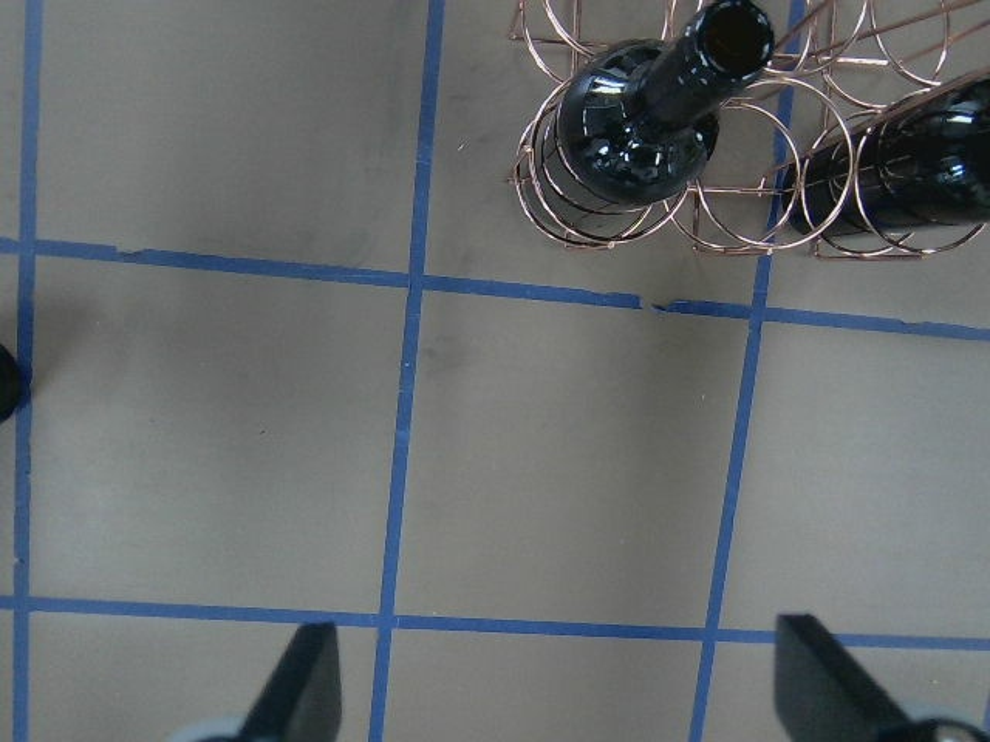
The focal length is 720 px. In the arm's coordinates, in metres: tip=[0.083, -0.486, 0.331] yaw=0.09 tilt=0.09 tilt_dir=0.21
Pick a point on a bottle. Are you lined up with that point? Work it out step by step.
Bottle: pixel (634, 130)
Going straight down, the gripper lands at: (476, 416)
Error right in the picture ~ 0.058 m
Error up in the picture ~ 0.145 m
Picture right, in the arm's axes = (cos(yaw), sin(yaw)) = (cos(0.09), sin(0.09)) = (0.996, 0.090)
Picture up, in the arm's axes = (-sin(yaw), cos(yaw)) = (-0.090, 0.996)
Move = error right * picture right + error up * picture up = 0.058 * (0.996, 0.090) + 0.145 * (-0.090, 0.996) = (0.045, 0.150) m
New position = tip + move = (0.083, -0.486) + (0.045, 0.150) = (0.128, -0.336) m
Distance to move = sqrt(0.045**2 + 0.150**2) = 0.157 m
Lined up (within 0.02 m)? 0.157 >= 0.02, so no
